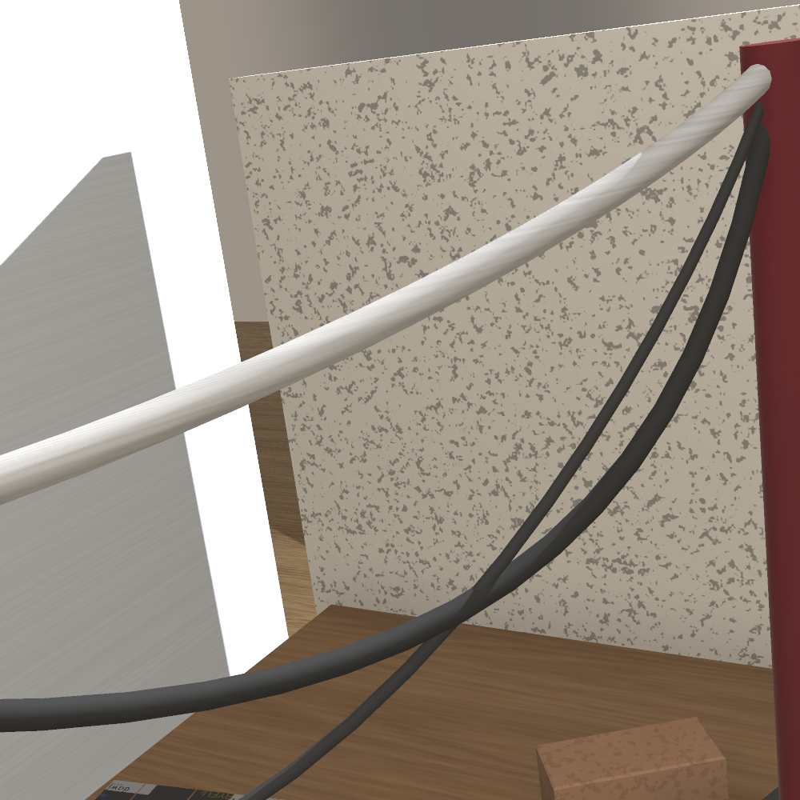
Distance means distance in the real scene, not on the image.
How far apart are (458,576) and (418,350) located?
0.128 meters

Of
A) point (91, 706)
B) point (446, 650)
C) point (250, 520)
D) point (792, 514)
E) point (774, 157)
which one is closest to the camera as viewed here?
point (91, 706)

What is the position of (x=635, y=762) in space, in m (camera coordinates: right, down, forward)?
(0.093, 0.142, 0.486)

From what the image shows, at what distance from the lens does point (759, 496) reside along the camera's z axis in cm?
57.1

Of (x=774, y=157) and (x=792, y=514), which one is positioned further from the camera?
(x=792, y=514)

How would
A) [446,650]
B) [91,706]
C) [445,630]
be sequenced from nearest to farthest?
[91,706] < [445,630] < [446,650]

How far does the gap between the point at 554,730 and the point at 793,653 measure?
0.196 m

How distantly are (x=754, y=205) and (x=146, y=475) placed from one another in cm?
40.9

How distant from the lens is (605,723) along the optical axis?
568 millimetres

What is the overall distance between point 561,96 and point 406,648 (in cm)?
34.6

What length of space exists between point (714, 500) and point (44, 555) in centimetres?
32.5

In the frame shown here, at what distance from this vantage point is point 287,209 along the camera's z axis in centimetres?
65.8

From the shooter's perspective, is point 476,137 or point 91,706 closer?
point 91,706

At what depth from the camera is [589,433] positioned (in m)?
0.320

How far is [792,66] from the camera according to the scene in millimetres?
343

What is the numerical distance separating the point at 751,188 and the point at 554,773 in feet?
0.823

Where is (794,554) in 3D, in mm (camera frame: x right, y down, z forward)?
(122, 48, 384)

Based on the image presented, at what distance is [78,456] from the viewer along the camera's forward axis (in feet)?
0.735

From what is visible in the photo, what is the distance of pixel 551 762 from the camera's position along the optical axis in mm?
494

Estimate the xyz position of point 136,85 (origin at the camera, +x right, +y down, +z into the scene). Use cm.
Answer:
(-13.9, -16.6, 65.1)

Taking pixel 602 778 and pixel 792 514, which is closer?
pixel 792 514

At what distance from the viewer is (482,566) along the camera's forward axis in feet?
2.180

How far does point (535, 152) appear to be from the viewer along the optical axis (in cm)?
57.6
